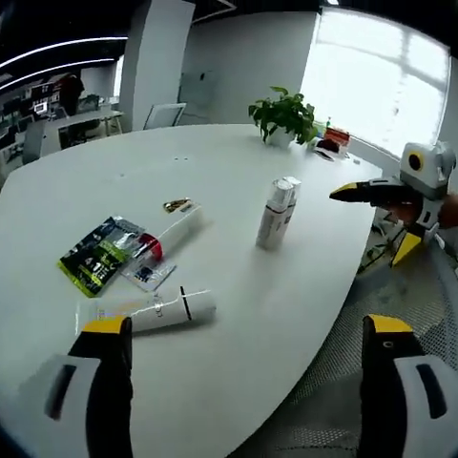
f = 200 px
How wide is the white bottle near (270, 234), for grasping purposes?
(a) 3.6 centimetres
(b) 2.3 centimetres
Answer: a
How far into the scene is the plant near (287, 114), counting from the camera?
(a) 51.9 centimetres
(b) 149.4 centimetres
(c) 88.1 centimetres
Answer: c
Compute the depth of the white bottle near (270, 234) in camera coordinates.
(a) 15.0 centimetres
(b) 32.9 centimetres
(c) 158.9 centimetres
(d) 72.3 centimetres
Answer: b
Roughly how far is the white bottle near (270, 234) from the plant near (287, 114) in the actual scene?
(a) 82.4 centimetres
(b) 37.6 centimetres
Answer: a
